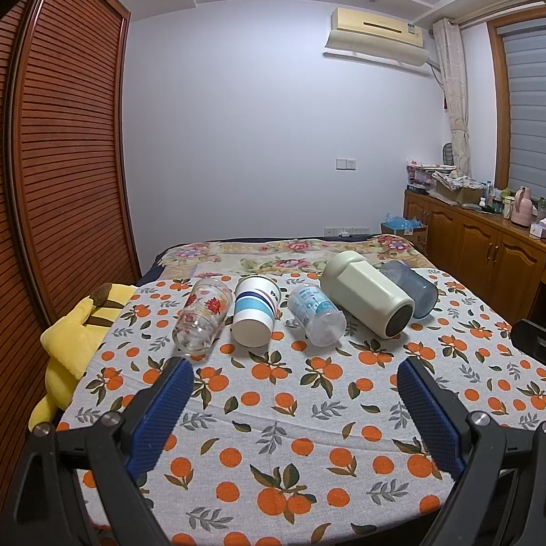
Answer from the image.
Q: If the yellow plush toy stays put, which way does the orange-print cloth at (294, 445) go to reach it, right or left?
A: Left.
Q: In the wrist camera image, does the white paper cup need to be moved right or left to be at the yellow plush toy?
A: Left.
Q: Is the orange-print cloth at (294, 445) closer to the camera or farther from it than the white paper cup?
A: Closer.
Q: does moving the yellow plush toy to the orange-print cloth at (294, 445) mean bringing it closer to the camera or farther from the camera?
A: Closer.
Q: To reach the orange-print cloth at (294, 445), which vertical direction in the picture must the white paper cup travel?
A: Down.
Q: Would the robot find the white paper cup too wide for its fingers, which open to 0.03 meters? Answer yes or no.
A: Yes.
